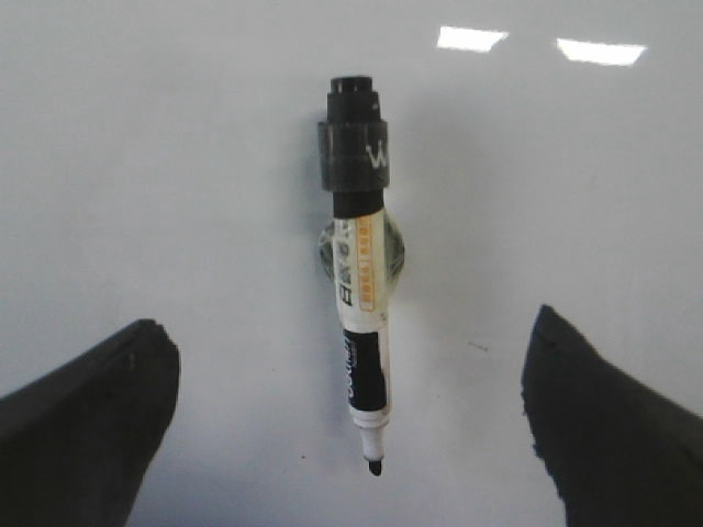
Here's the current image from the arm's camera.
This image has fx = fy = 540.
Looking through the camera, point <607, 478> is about 8.1 centimetres away.
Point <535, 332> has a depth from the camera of 10.6 centimetres.
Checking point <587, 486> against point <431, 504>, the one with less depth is point <587, 486>.
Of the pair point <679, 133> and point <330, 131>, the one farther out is point <679, 133>.
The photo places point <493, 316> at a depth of 20.0 centimetres.
